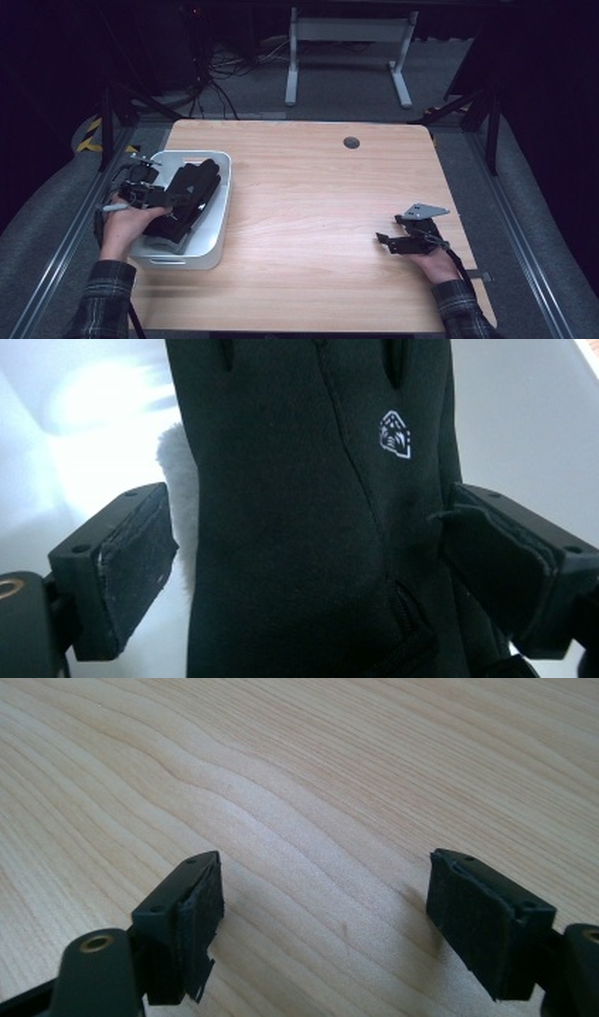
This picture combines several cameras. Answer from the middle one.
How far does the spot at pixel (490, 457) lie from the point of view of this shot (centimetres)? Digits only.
23.6
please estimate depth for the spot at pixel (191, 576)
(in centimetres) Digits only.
16.8
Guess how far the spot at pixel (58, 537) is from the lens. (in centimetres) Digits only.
15.7
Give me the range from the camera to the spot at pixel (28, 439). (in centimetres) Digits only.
16.4
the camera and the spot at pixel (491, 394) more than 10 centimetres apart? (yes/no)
yes
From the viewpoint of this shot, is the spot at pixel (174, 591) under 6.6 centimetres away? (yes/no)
no
